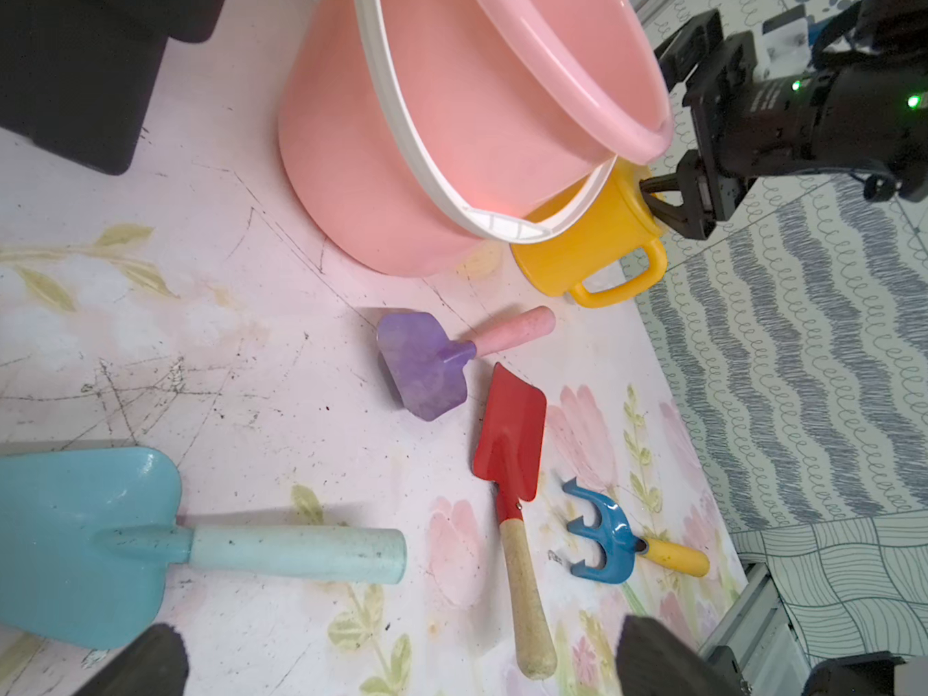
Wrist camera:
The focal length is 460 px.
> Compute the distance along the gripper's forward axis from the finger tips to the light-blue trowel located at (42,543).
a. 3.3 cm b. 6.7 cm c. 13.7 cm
b
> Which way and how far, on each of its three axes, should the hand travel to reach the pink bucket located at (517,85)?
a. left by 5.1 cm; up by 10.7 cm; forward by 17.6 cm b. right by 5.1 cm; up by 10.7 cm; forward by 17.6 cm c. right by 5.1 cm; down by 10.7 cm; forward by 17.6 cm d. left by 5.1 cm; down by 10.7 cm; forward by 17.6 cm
b
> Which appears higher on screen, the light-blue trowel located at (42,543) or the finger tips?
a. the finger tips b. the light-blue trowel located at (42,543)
b
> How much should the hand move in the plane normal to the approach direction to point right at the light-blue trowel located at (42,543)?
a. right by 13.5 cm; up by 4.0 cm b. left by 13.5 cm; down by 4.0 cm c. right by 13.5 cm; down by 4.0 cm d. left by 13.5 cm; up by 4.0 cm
b
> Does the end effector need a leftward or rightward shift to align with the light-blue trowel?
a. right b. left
b
